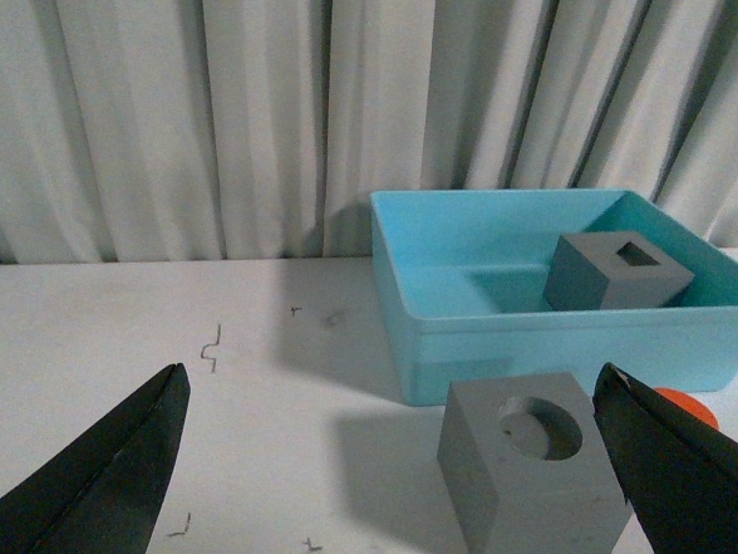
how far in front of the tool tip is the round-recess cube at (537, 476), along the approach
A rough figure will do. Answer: 10 centimetres in the pointing direction.
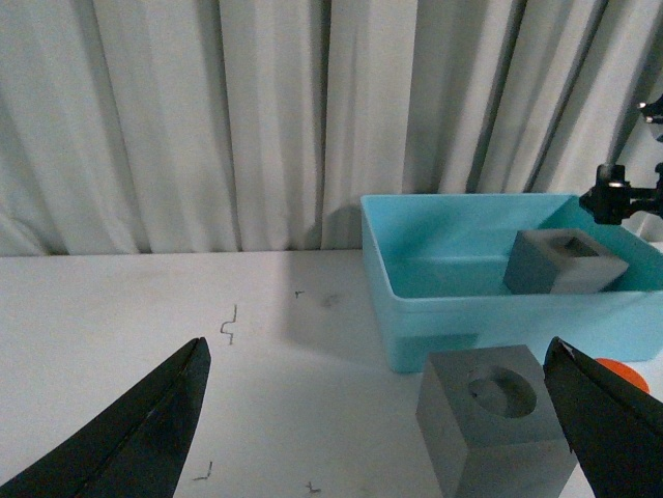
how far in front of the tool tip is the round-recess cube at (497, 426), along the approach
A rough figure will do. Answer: 11 centimetres in the pointing direction.
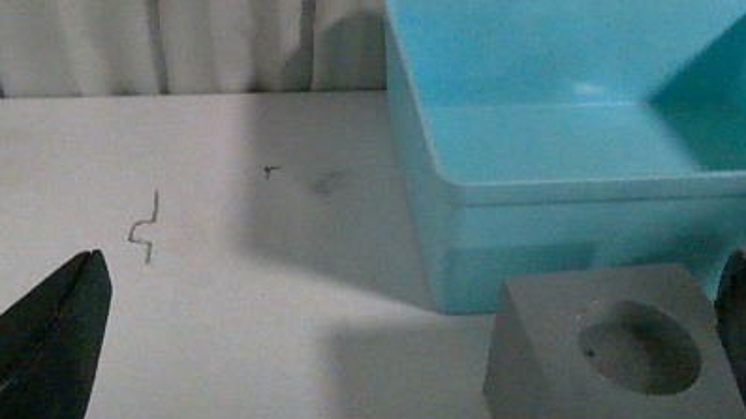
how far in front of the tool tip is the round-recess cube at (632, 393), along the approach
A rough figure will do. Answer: 11 centimetres in the pointing direction.
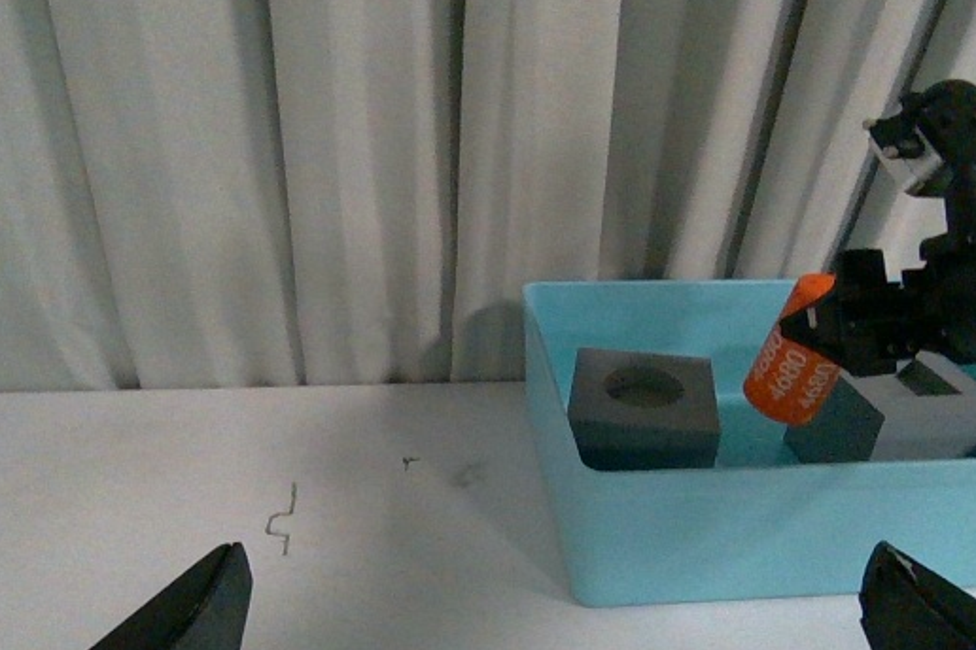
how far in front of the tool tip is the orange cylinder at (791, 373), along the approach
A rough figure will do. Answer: 26 centimetres in the pointing direction.
